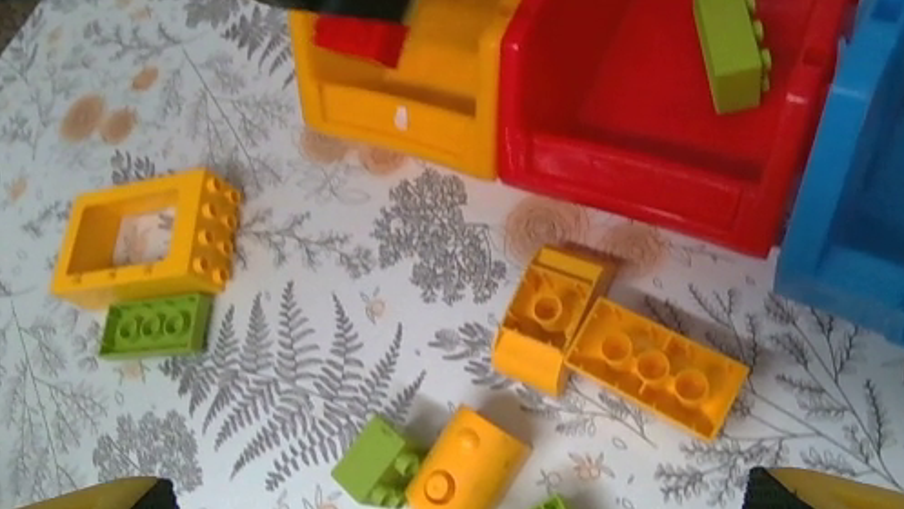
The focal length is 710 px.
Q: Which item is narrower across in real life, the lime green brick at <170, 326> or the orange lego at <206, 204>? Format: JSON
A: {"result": "lime green brick"}
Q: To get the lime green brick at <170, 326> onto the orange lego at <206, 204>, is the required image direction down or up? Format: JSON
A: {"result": "up"}
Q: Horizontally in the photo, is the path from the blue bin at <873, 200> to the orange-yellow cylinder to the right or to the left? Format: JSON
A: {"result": "left"}
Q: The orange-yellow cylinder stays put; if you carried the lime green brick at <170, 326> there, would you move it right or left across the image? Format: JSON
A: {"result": "right"}
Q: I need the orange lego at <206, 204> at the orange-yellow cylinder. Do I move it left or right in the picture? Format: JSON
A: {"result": "right"}
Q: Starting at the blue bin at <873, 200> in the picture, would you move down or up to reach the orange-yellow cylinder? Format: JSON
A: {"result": "down"}
